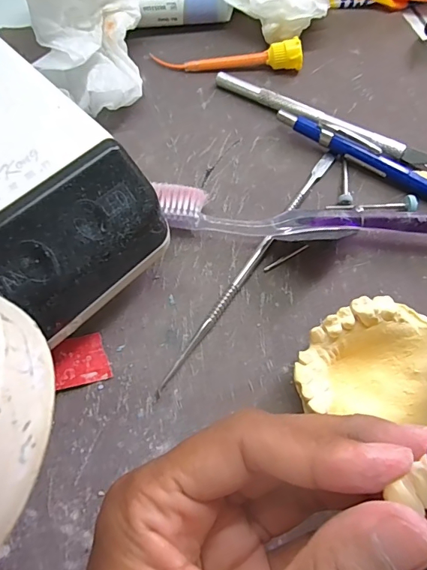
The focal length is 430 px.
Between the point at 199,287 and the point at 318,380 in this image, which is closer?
the point at 318,380

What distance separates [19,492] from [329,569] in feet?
0.236

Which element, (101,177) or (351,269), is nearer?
(101,177)

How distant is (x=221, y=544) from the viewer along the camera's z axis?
13.9 centimetres

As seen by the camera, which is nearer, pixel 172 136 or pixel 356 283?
pixel 356 283

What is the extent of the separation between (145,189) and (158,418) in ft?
0.307

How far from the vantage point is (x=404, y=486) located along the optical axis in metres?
0.106

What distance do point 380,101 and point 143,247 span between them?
0.580ft

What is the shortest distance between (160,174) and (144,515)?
16.0 centimetres

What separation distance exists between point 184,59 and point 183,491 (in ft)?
0.777

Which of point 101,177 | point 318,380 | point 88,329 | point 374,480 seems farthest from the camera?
point 88,329

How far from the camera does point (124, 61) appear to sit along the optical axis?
0.756ft

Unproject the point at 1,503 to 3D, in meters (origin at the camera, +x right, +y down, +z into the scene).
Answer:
(-0.031, 0.032, 0.068)

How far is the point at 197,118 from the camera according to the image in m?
0.239

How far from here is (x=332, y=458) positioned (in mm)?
109

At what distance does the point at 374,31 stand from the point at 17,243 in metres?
0.262

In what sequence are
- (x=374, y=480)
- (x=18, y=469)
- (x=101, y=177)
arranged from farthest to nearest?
(x=101, y=177) → (x=374, y=480) → (x=18, y=469)

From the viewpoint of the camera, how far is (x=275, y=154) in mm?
231

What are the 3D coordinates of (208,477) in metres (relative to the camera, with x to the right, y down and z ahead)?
(-0.001, 0.053, 0.122)

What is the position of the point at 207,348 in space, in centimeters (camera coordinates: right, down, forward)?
(-0.2, 2.8, 19.3)

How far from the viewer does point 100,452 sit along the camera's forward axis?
179 millimetres

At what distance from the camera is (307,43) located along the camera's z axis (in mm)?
262

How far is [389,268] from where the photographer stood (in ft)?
0.675
